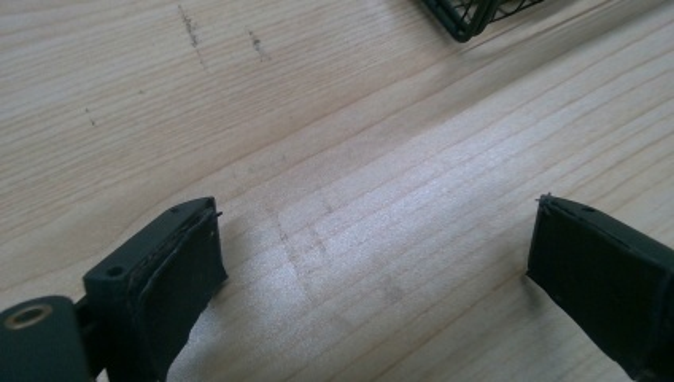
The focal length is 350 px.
Quick one: depth of the spot at (625, 265), in cm?
=> 6.3cm.
How far does the camera sit from the spot at (385, 89), in cm?
=> 12.6cm.
dist the spot at (250, 88) to the spot at (197, 185), in cm?
=> 4.1cm.
checking depth order, the spot at (565, 228) or the spot at (250, 88) nearer the camera?
=> The spot at (565, 228).
Give me the depth of the spot at (340, 347). Report lengths in cm.
=> 9.6cm.
What is the distance between the camera and the spot at (197, 185), in cm?
=> 11.3cm.
is the spot at (609, 249) further away than 2.8cm from cam
=> Yes.
